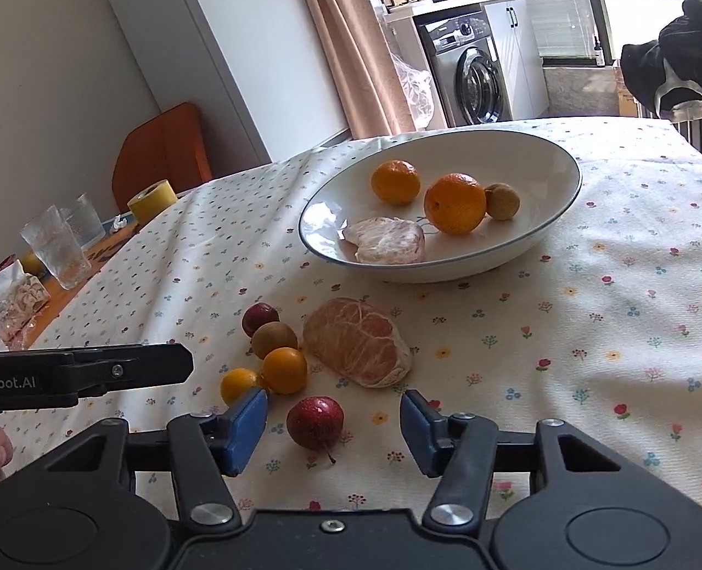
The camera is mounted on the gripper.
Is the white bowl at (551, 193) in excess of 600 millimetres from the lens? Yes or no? No.
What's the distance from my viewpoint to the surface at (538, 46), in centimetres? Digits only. 215.5
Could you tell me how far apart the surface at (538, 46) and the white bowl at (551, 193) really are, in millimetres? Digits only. 2662
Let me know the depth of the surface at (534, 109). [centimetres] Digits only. 219.4
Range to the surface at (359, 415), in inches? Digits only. 7.7
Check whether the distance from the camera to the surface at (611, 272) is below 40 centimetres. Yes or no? Yes.
